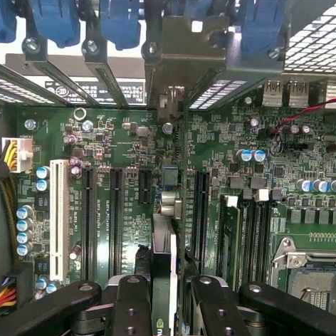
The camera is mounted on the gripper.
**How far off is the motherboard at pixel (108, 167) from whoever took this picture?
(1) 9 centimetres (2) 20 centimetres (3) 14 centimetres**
(2)

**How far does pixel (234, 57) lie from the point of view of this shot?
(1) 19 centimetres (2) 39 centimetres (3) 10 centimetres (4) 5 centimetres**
(3)

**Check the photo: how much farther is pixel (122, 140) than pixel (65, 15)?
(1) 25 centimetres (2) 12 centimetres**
(2)

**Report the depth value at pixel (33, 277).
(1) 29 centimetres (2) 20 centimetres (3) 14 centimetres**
(2)

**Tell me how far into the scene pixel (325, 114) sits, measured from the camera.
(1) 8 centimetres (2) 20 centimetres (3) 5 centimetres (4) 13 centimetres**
(2)

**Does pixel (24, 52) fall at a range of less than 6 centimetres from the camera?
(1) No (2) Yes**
(1)

